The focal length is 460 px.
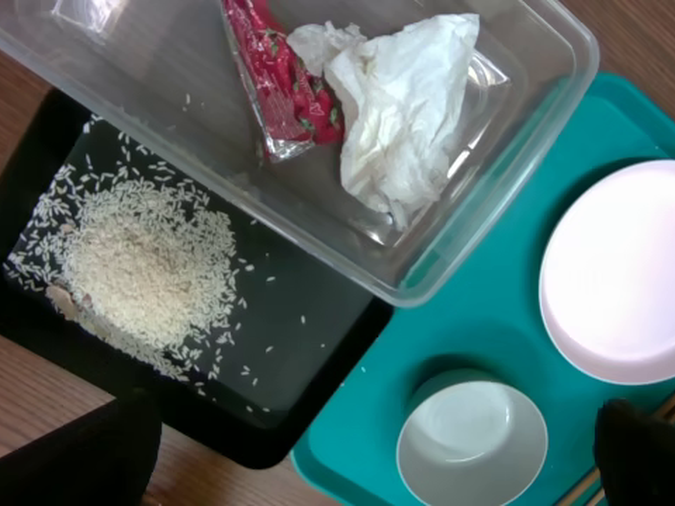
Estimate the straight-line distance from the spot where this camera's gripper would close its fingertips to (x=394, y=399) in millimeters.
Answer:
316

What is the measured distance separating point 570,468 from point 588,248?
0.698ft

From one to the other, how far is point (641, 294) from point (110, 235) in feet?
1.43

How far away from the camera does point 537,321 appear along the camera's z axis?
1.230 feet

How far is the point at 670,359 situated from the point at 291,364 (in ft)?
1.08

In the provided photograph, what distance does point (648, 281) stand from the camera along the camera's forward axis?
1.191 ft

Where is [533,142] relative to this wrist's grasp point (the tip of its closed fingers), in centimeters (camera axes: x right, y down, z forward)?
(10.5, -9.8, 15.8)

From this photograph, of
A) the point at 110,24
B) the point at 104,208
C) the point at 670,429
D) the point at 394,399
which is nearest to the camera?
the point at 670,429

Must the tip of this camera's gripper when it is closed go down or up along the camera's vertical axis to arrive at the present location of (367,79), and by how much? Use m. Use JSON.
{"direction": "up", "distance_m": 0.143}

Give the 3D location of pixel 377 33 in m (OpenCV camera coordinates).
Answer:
(0.029, -0.158, 0.326)

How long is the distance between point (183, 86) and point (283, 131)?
8.9cm

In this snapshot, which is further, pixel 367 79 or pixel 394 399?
pixel 394 399

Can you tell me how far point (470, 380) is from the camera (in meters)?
0.36

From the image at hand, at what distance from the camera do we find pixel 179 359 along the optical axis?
389 millimetres

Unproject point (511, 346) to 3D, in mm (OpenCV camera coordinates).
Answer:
(150, 81, 381)

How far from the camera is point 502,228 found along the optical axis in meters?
0.36

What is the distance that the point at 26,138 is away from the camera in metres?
0.33

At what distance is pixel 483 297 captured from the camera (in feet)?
1.22

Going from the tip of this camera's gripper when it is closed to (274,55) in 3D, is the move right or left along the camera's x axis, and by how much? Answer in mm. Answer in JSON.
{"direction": "left", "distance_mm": 48}

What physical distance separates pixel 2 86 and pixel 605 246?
47.4 centimetres

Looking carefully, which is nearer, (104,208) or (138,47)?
(138,47)

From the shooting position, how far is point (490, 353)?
382 mm

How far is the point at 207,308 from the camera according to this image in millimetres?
378

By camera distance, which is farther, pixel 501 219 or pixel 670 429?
pixel 501 219

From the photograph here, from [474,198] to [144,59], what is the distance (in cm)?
25.6

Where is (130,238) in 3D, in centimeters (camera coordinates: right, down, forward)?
(-15.8, -1.1, 36.6)

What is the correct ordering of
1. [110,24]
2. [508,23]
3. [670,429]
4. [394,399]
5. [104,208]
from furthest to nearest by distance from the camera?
1. [394,399]
2. [104,208]
3. [110,24]
4. [508,23]
5. [670,429]
